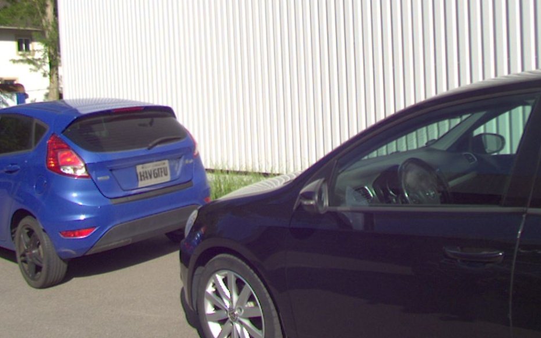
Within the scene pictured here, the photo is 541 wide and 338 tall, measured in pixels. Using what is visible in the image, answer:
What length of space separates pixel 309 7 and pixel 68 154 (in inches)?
190

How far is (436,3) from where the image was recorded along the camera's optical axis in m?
6.98

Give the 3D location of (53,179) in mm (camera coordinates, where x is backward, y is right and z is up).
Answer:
(-4386, -1634, -74)

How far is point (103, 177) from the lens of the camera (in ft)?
14.7

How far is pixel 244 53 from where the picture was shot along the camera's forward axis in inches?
363

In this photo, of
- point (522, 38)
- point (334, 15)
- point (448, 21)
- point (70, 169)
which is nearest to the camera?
point (70, 169)

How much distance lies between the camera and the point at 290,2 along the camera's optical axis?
844 cm

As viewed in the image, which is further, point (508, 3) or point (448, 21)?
point (448, 21)

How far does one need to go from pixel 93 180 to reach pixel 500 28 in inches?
185

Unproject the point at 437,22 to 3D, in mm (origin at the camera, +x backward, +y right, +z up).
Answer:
(-6991, 2036, 1740)

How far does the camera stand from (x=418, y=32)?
7127 millimetres

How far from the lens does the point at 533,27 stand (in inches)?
245

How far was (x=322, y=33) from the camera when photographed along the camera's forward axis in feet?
26.7

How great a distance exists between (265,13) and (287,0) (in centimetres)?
46

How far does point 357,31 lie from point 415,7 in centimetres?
88

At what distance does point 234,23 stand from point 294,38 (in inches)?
50.9

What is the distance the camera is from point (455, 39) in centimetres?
684

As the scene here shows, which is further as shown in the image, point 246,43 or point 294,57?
point 246,43

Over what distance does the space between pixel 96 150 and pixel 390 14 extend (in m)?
4.45

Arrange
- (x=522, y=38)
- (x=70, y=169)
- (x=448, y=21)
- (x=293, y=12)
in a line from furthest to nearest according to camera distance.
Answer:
(x=293, y=12), (x=448, y=21), (x=522, y=38), (x=70, y=169)

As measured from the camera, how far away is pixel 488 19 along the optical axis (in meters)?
6.53

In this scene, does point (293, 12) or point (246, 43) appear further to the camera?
point (246, 43)

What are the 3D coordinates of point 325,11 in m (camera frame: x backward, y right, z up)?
(-8.07, 0.77, 2.16)
